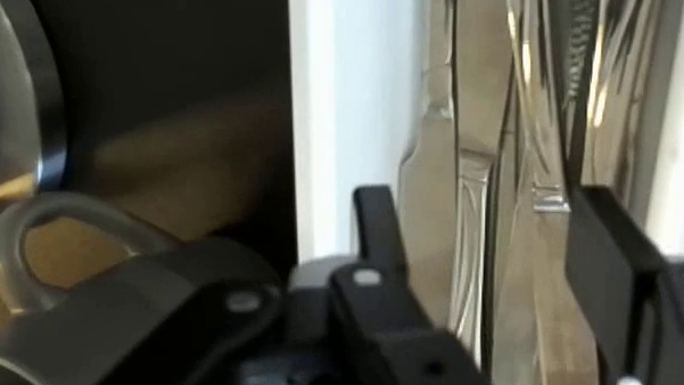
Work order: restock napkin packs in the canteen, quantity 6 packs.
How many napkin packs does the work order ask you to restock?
6 packs
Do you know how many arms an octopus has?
An octopus has eight arms.
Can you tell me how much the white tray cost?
Can't tell from the photo.
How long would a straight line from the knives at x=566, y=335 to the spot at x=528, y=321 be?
12 mm
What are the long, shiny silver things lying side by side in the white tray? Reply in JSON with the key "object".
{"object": "cutlery"}
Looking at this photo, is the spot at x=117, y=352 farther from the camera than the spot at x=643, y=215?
Yes
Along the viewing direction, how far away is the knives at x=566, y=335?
247 mm
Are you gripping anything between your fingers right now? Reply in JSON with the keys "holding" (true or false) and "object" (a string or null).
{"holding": false, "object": null}
